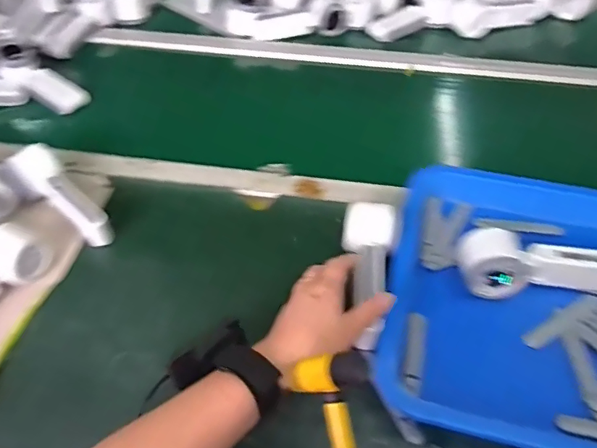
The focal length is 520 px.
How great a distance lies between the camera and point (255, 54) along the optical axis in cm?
95.4

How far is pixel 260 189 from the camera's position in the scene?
65.7 centimetres

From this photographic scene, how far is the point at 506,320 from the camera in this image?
53.1 centimetres

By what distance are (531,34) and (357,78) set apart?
41.0cm

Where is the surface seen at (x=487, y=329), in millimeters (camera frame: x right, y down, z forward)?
(188, 105, 523)

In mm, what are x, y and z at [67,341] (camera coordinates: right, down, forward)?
(-240, 121, 525)

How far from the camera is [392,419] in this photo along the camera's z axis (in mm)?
457

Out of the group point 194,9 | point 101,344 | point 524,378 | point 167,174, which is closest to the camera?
point 524,378

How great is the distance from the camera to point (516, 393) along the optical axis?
0.481 meters

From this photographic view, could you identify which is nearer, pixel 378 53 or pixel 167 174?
pixel 167 174

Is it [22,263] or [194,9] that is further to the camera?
[194,9]

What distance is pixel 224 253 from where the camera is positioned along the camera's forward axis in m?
0.620

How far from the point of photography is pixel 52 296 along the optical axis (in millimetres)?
544

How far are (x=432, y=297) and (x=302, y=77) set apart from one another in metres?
0.472

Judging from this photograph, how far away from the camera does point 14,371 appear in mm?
492

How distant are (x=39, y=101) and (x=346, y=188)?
0.497 meters

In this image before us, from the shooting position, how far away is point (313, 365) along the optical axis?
1.180 feet

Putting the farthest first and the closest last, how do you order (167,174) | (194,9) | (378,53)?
(194,9), (378,53), (167,174)

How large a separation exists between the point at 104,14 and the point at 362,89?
0.493 m

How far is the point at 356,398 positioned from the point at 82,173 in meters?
0.451

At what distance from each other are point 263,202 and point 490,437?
0.351 metres

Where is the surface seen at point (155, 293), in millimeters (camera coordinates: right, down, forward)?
(-163, 79, 583)

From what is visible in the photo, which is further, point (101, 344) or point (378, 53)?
point (378, 53)
